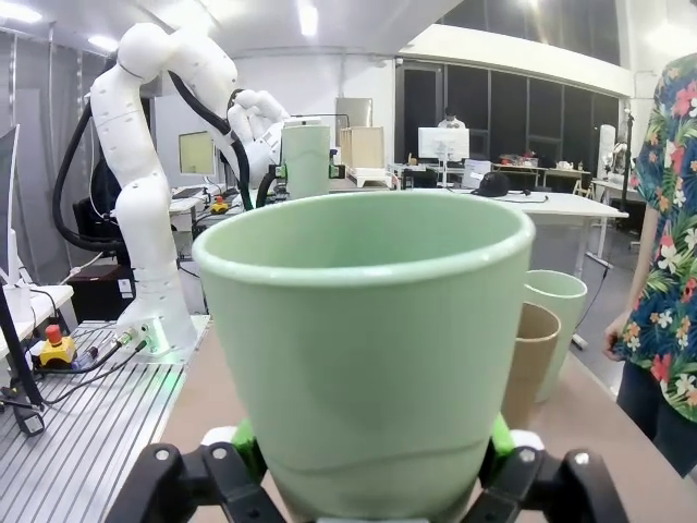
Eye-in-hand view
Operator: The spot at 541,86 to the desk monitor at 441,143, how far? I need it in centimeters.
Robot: about 282.8 centimeters
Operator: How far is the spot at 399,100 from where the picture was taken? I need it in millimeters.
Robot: about 6212 millimeters
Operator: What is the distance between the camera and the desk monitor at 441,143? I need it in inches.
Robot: about 205.8 inches
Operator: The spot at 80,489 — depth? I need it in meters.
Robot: about 0.448 meters
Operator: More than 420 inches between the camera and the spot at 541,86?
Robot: no
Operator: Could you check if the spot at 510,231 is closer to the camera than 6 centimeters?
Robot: no
